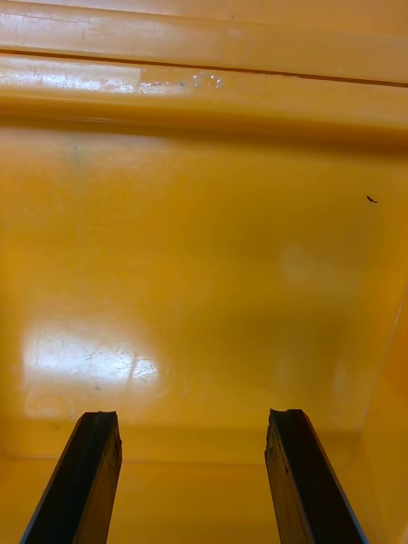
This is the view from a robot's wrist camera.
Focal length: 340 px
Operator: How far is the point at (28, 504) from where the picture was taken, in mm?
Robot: 252 mm
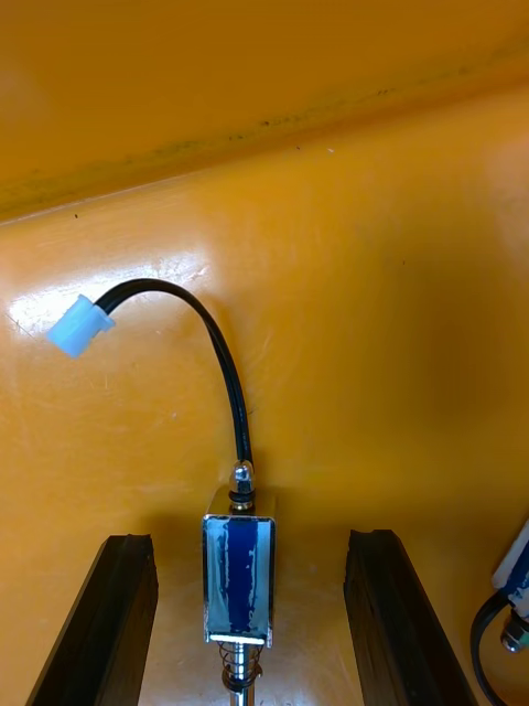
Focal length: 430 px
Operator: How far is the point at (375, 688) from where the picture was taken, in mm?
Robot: 78 mm
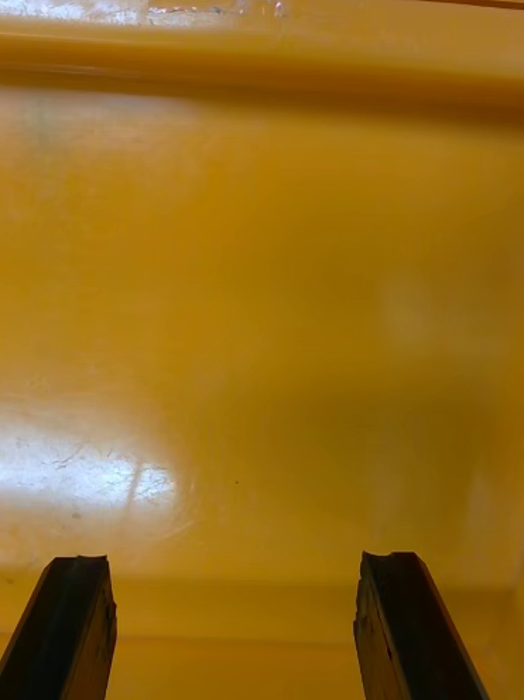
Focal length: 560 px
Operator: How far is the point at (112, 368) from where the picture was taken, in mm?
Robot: 226 mm
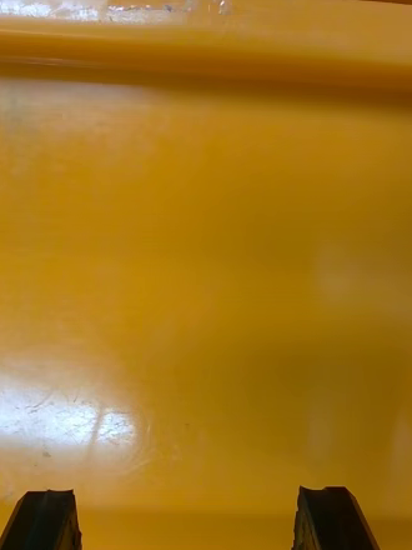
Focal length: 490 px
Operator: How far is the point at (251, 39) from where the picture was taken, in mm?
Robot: 130 mm
